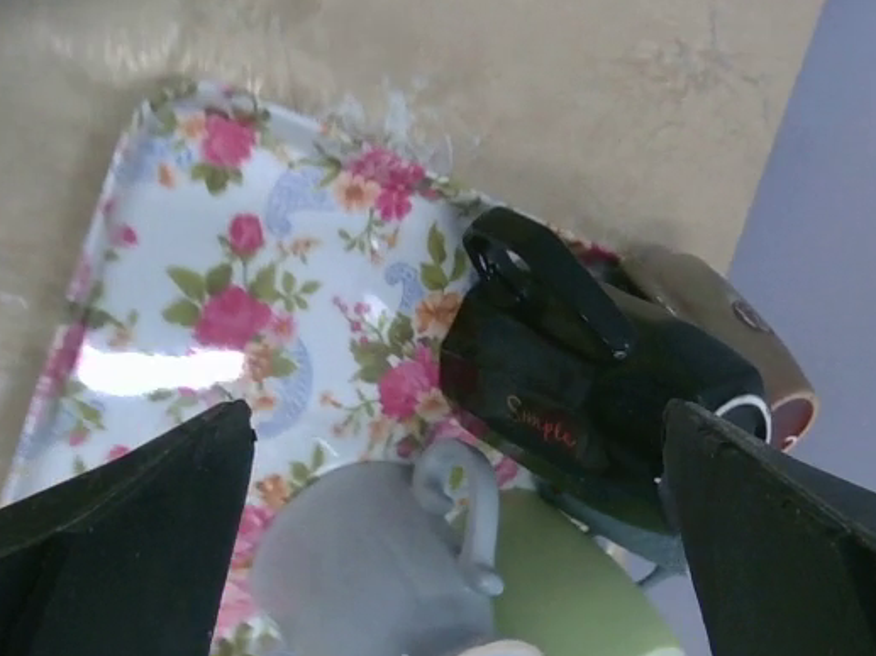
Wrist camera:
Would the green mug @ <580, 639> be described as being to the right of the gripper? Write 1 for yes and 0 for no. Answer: 1
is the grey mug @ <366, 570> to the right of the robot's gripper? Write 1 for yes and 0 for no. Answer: 0
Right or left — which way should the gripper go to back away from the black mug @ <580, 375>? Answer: left
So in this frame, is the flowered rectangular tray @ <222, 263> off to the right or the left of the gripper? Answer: left
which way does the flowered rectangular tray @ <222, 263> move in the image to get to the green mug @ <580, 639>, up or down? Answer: down
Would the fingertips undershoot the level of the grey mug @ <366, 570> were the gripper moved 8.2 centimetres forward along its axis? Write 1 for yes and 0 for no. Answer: 0
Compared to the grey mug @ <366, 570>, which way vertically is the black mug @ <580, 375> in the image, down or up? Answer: up
